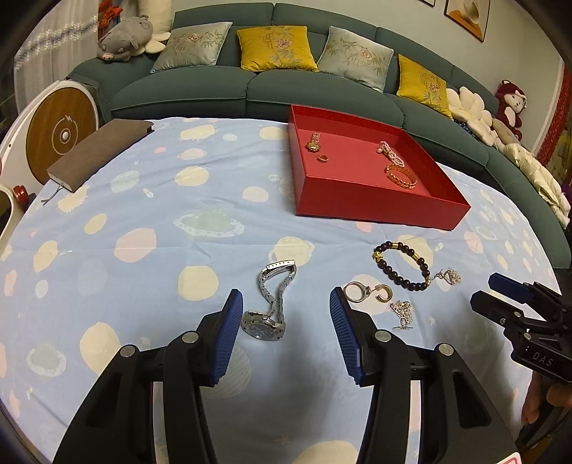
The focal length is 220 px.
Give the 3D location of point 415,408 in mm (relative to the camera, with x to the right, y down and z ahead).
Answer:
(103, 137, 117)

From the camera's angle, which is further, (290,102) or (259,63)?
(259,63)

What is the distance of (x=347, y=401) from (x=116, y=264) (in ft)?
0.739

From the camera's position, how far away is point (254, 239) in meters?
0.204

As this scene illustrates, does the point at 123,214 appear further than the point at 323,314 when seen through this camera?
Yes

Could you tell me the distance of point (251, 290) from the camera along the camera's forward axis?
171 mm

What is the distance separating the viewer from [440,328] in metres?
0.166

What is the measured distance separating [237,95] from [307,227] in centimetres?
80.7

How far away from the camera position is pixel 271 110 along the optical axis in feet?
2.594

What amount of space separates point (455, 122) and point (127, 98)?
1.884 meters

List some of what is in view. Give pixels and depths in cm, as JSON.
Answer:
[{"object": "silver metal-link watch", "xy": [274, 303], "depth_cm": 16.4}]

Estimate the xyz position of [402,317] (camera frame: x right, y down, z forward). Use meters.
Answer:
(0.103, 0.070, 0.171)

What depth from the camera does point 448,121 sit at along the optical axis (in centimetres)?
89.1

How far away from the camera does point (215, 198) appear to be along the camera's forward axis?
23.2cm

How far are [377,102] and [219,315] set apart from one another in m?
1.053

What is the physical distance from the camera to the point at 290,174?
0.279 meters

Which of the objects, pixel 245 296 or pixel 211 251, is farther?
pixel 211 251

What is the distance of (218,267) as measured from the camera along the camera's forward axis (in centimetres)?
17.9
